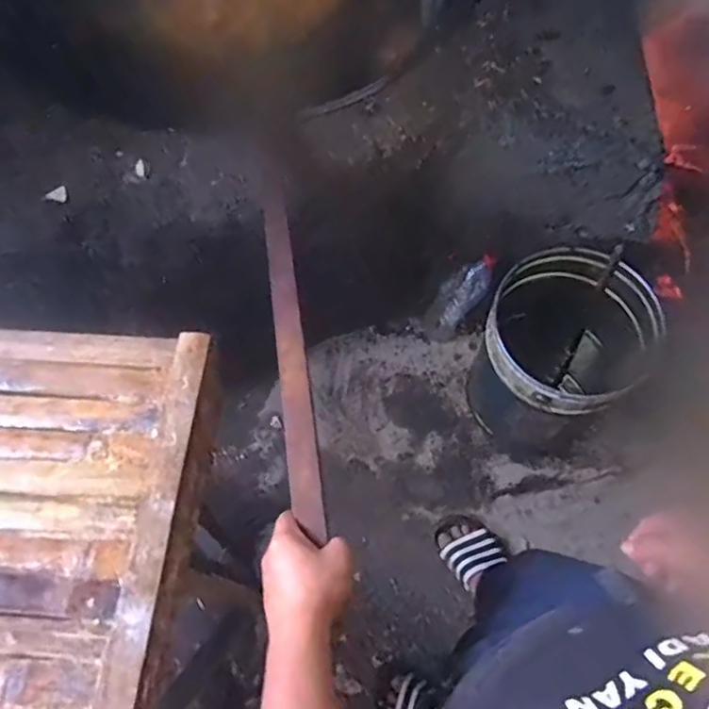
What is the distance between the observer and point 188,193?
1.06 meters

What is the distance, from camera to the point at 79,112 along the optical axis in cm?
100.0

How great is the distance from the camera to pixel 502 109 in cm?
111.1

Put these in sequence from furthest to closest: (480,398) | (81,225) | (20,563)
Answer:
(480,398)
(81,225)
(20,563)

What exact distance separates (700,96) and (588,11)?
2.724 feet

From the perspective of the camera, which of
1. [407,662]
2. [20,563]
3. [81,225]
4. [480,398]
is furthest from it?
[480,398]

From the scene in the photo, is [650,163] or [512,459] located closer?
[650,163]

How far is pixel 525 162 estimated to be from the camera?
112.4 centimetres

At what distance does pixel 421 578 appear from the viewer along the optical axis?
4.430ft

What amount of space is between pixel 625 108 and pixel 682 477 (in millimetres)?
782

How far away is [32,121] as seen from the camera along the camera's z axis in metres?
1.00

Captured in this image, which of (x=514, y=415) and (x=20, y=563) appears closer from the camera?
(x=20, y=563)

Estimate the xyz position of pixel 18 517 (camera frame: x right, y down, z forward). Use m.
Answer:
(-0.352, 0.170, 0.637)

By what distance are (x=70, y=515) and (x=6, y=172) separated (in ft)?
2.31

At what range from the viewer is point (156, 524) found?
0.61 metres

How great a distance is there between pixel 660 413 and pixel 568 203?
1.716ft

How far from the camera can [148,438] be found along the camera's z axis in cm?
65.9

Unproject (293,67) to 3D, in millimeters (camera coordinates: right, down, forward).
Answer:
(-121, -569, 1204)

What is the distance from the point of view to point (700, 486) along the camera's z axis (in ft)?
4.31

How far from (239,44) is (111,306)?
57.0 cm

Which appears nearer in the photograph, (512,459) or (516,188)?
(516,188)

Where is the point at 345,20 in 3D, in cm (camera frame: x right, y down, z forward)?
(-1.8, -65.6, 119.2)

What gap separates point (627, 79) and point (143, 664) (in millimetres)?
1233
